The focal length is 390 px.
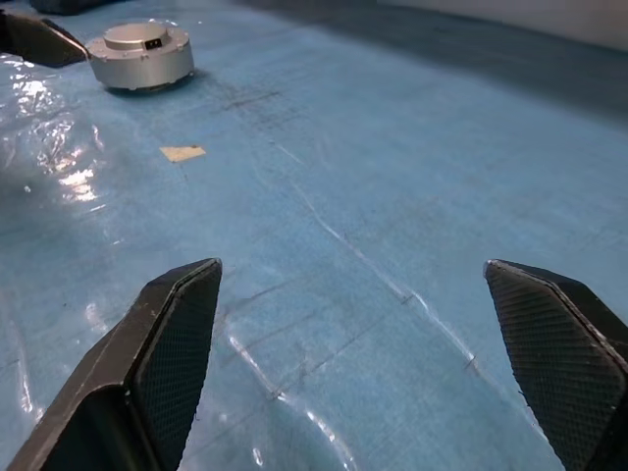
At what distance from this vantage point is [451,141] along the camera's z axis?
0.910 feet

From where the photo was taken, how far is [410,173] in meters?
0.25

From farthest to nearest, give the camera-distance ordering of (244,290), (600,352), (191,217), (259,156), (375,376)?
(259,156), (191,217), (244,290), (375,376), (600,352)

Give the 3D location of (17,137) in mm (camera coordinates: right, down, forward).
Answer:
(-230, -78, 298)

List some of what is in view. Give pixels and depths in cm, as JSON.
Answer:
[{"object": "lid", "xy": [137, 35], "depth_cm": 33.2}]

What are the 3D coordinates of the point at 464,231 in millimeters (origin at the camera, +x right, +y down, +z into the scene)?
(82, -4, 208)

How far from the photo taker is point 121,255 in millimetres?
200

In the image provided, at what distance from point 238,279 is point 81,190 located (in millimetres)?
134

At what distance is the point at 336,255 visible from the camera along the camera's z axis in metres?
0.20

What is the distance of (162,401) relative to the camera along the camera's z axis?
0.07m

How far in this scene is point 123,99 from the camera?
1.143ft

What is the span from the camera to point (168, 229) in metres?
0.21

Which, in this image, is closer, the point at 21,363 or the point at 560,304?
the point at 560,304

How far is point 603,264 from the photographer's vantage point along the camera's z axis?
18.9 centimetres

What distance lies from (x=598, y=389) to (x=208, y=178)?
22.6 centimetres

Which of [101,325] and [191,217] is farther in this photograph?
[191,217]

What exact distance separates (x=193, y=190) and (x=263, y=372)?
0.430 feet

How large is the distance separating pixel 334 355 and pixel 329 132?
18.3cm
